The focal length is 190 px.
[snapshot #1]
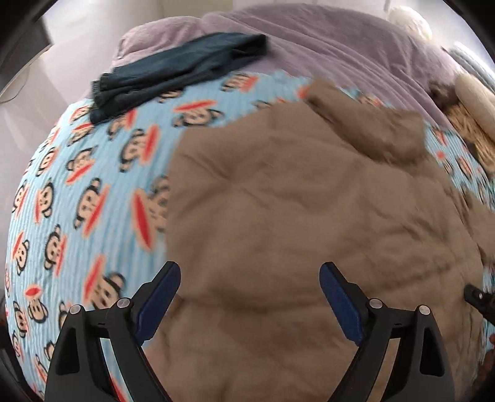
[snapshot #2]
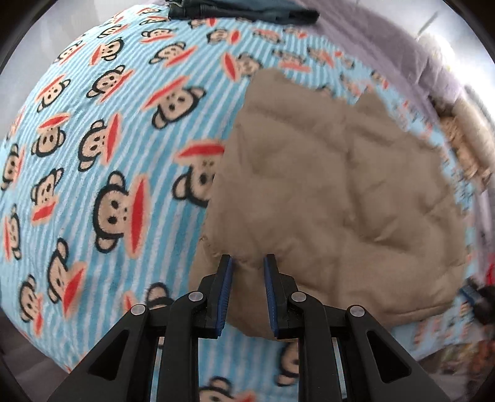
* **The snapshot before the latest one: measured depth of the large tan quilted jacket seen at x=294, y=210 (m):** 0.167
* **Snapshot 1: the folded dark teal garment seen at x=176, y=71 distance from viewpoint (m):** 0.305
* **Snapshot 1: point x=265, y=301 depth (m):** 0.147
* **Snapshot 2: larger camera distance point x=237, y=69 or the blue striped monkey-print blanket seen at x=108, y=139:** point x=237, y=69
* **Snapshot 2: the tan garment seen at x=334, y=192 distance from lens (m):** 0.137
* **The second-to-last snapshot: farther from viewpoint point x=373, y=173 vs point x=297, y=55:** point x=297, y=55
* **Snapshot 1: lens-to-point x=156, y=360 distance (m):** 0.125
